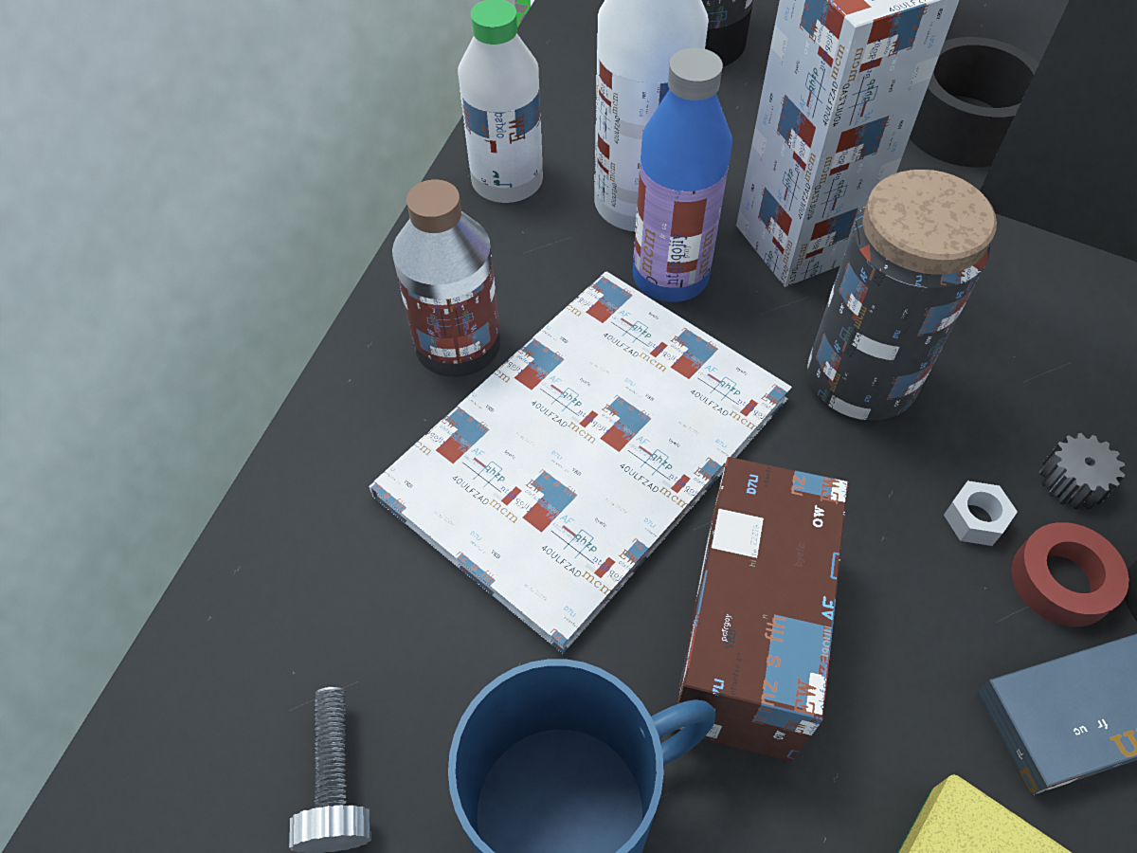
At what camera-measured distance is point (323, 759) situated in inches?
18.77

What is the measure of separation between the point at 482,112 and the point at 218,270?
0.302 meters

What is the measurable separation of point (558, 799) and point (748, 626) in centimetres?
13.4

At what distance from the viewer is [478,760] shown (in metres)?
0.457

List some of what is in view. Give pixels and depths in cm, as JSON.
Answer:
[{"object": "nut", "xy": [986, 501], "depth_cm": 57.3}]

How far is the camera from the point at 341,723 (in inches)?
19.28

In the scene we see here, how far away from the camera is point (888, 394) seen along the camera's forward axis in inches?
23.01

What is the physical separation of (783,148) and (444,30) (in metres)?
0.645

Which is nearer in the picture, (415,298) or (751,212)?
(415,298)

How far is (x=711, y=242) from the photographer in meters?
0.636

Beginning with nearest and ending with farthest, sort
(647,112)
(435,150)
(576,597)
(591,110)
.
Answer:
(576,597) < (647,112) < (591,110) < (435,150)

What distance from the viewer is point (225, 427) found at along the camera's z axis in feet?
2.950

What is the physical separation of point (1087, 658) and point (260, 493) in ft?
1.581

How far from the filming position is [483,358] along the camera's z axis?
63.2 cm

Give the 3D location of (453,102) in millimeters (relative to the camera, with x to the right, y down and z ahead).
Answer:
(-145, -408, 1199)

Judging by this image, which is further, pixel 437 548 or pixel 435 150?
pixel 435 150

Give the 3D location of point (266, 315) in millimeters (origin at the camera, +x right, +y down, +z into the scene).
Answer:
(-290, -107, 914)

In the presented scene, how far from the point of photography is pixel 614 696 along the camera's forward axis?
1.404ft
